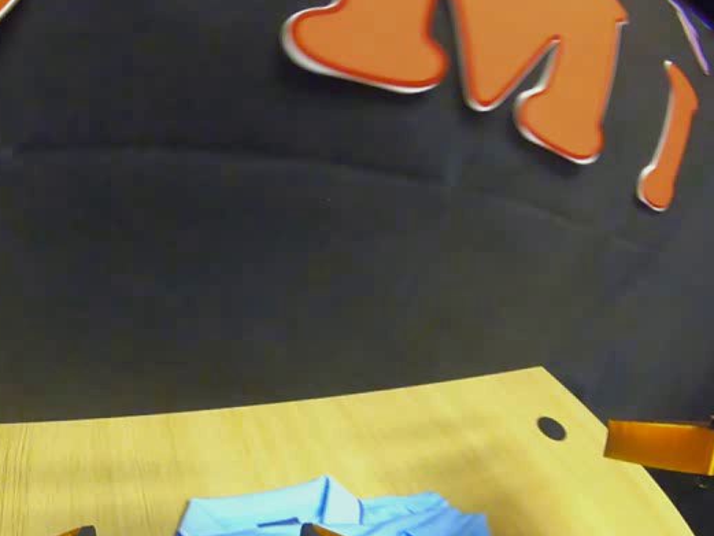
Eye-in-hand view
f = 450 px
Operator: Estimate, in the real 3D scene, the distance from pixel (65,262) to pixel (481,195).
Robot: approx 35.7 cm
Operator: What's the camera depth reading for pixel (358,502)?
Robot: It's roughly 37.0 cm from the lens.
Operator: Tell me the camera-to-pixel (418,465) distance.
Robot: Roughly 45.0 cm from the viewpoint.
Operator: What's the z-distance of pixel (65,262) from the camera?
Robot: Looks like 27.4 cm.
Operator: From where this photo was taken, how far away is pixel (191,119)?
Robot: It's 26.2 cm away.
